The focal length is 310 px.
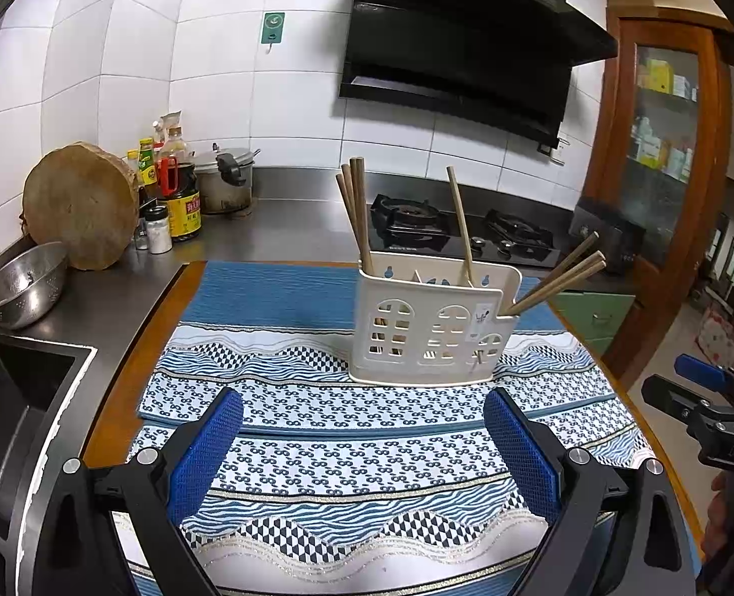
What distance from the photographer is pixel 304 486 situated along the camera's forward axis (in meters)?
0.24

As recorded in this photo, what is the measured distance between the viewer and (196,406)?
287mm

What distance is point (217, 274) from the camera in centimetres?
50.3

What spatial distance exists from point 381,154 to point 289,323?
32.49 inches

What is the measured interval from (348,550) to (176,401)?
0.24m

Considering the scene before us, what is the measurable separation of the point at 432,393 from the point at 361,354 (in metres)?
0.10

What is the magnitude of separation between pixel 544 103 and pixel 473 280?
1.08 metres

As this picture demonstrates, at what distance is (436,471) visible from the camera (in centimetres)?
26.8

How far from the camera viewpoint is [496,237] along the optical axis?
97.4 cm

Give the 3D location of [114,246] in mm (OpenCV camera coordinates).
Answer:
(-547, -116, 502)

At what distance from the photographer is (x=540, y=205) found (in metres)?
1.19

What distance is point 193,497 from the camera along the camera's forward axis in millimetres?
63

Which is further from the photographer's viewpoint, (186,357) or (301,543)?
(186,357)

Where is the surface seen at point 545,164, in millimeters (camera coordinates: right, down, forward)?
(786, -591, 1108)

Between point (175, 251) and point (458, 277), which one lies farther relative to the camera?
point (175, 251)

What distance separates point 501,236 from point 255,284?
2.721 feet

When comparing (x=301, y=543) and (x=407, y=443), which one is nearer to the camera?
(x=301, y=543)

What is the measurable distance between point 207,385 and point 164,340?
0.12m

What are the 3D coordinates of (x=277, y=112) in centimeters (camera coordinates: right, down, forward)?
(-30.2, -63.3, 88.9)

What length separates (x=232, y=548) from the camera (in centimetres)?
17.6

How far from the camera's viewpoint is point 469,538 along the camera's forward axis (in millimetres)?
206

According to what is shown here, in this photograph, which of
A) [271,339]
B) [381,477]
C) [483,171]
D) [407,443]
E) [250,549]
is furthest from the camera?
[483,171]

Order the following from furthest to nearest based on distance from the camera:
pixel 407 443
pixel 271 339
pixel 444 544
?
pixel 271 339 > pixel 407 443 > pixel 444 544
